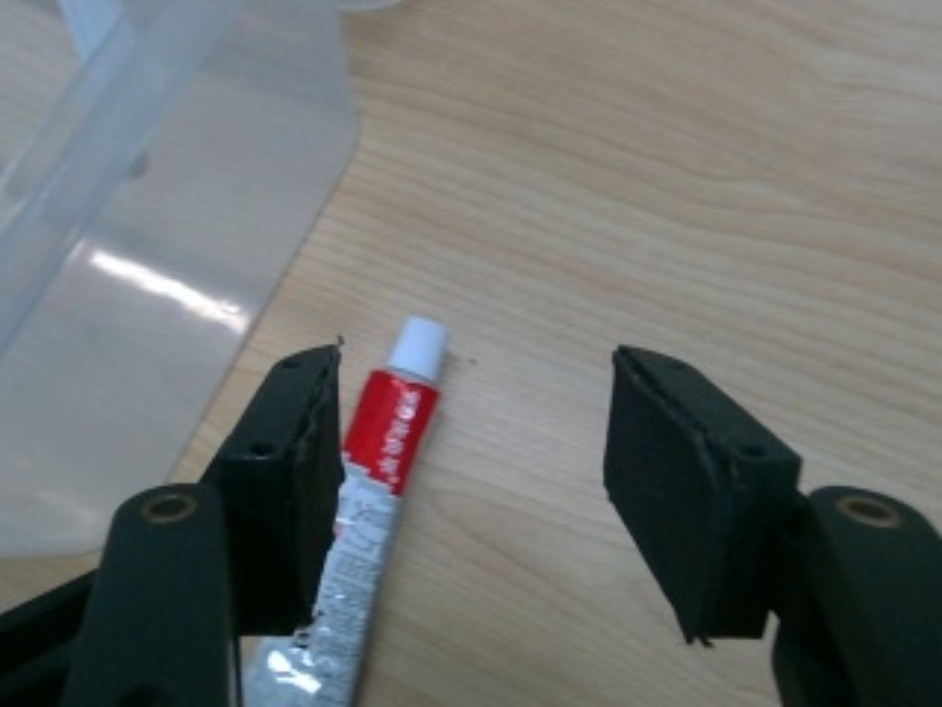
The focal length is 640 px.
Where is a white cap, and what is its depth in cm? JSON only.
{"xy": [419, 349], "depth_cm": 17.9}
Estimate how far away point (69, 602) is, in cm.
6.5
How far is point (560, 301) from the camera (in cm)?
19.4
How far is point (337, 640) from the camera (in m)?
0.156
